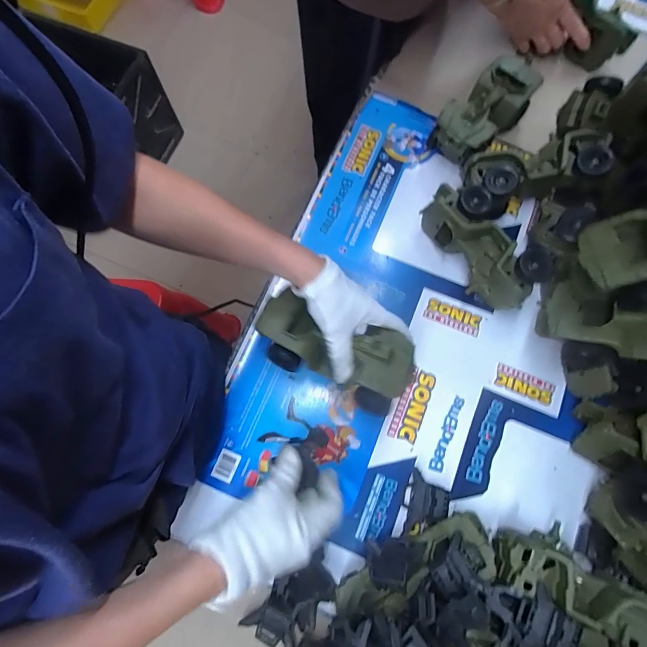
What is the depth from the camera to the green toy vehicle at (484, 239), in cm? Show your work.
Edge pixels: (437, 189), (522, 303)
Actual span across the view ≈ 19.3 cm
Span in the image = √((522 − 437)² + (303 − 189)²) = 142 px
Focal length ≈ 380 px
Depth = focal length × actual span / span in the image = 380 × 19.3 / 142 = 51.6 cm
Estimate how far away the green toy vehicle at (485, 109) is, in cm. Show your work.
Edge pixels: (438, 153), (532, 65)
Actual span across the view ≈ 19.5 cm
Span in the image = √((532 − 438)² + (153 − 65)²) = 129 px
Depth = focal length × actual span / span in the image = 380 × 19.5 / 129 = 57.4 cm
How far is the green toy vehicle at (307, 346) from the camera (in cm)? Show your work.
Edge pixels: (263, 308), (409, 383)
Actual span across the view ≈ 18.4 cm
Span in the image = √((409 − 263)² + (383 − 308)²) = 164 px
Depth = focal length × actual span / span in the image = 380 × 18.4 / 164 = 42.6 cm
